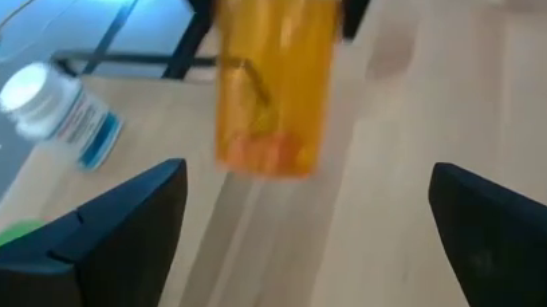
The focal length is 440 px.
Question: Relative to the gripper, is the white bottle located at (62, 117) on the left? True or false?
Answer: true

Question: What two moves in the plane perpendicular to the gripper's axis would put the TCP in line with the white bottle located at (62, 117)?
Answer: Left by 15.8 cm, down by 5.6 cm.

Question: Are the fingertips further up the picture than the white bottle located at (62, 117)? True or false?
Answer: False.

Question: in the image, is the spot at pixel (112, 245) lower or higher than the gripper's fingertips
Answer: Lower.

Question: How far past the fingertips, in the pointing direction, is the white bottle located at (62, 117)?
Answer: Approx. 18.7 cm.

